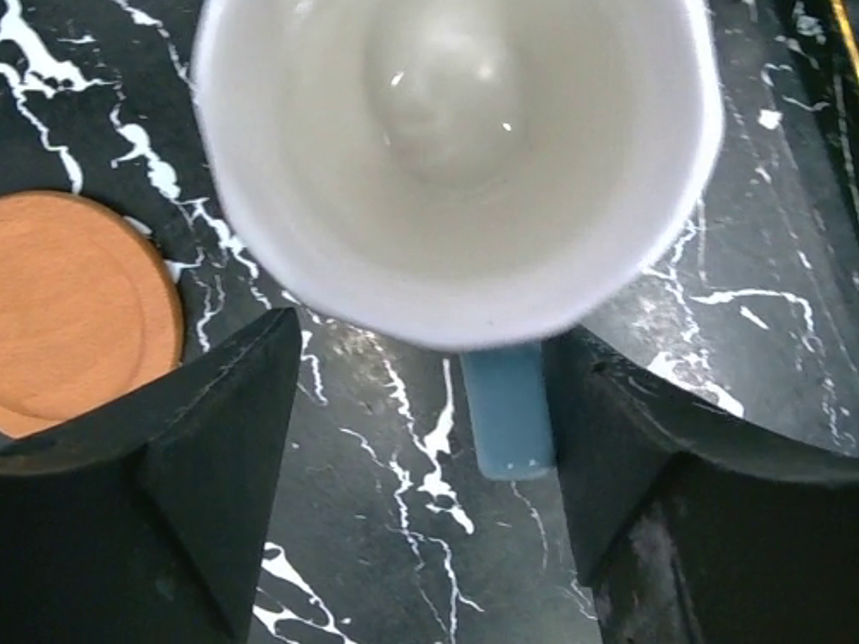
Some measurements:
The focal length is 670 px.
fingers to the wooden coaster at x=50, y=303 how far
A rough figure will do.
15 cm
